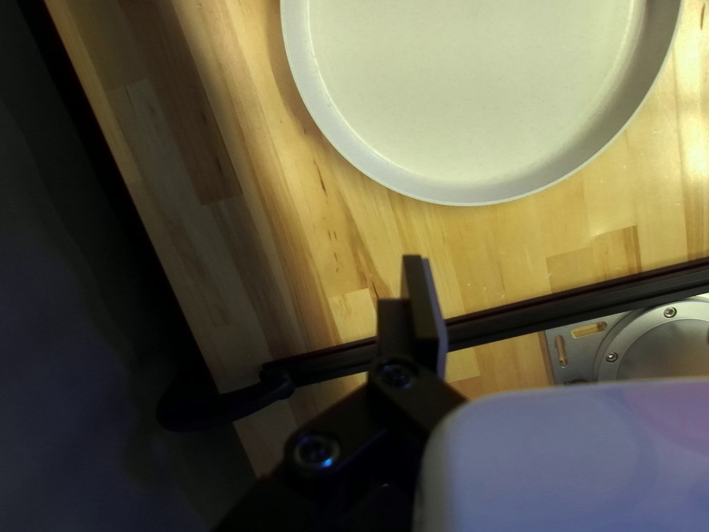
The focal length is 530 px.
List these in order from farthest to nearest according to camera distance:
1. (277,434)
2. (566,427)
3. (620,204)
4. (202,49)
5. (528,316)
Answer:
(277,434), (528,316), (620,204), (202,49), (566,427)

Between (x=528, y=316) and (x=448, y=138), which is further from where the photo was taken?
(x=528, y=316)

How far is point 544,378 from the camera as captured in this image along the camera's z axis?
1.450 ft

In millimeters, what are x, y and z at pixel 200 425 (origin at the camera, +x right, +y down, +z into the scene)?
(-129, 134, 437)

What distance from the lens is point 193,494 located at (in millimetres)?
511

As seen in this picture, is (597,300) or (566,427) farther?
(597,300)

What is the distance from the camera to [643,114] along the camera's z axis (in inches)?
14.38

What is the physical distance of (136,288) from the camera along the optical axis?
0.515m

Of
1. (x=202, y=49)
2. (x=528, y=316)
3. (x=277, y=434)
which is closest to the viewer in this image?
(x=202, y=49)

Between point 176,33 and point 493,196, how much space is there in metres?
0.245

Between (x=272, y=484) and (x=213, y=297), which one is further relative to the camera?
(x=213, y=297)

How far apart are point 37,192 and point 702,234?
53.8 cm

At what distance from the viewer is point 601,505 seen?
0.061 m

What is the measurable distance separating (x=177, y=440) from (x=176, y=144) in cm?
27.7

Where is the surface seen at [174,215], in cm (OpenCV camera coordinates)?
(-13.8, -3.9, 40.5)

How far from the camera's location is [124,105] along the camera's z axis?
0.379 metres

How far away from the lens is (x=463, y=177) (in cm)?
38.1

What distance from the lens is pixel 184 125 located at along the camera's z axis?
15.04 inches

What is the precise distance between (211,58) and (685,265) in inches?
15.03

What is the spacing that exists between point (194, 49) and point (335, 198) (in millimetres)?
139

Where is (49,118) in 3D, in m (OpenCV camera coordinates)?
(-0.269, -0.130, 0.470)

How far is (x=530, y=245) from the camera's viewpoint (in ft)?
1.318
